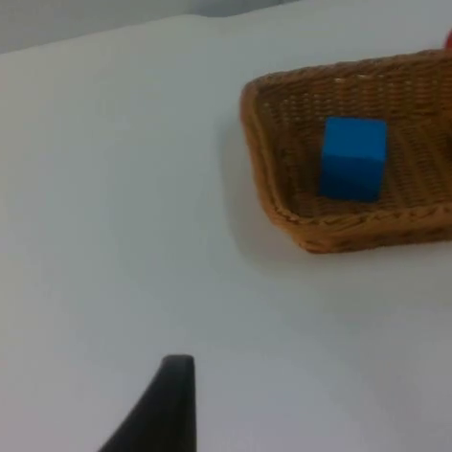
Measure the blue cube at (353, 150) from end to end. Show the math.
Physical span ≈ 6.8 cm
Endpoints: (349, 199), (357, 119)
Span in pixels = sqrt((357 - 349)^2 + (199 - 119)^2) = 80 px
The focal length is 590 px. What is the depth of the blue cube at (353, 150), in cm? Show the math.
Depth = focal length * physical span / span in pixels = 590 * 6.8 / 80 = 50.1 cm
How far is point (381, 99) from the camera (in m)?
0.563
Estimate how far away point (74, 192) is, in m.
0.557
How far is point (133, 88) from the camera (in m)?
0.656
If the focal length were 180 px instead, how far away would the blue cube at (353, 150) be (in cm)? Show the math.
Depth = focal length * physical span / span in pixels = 180 * 6.8 / 80 = 15.3 cm
